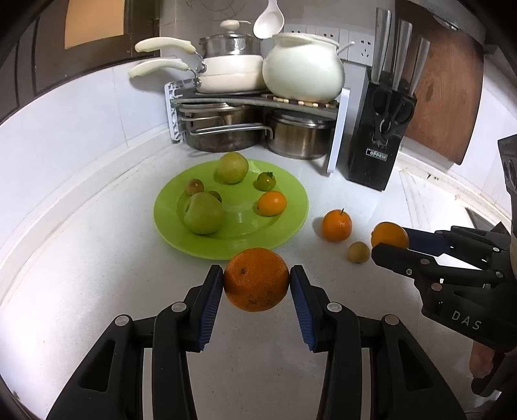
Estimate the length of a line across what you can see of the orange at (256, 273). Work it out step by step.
Actual span ≈ 3.9 cm
Edges: (256, 247), (256, 311)
Span in the image = 311 - 247 = 64 px
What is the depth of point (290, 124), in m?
0.352
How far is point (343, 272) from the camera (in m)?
0.209
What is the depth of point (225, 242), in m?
0.224
